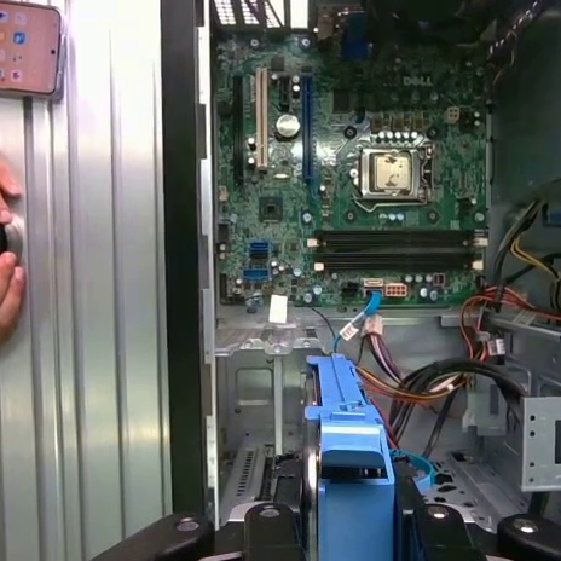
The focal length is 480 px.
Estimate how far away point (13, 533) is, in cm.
45.7
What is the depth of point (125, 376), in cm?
45.1
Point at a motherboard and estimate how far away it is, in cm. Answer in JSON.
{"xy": [351, 169], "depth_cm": 42.6}
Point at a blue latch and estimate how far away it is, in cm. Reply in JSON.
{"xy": [356, 483], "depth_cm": 12.5}
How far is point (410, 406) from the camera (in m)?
0.396
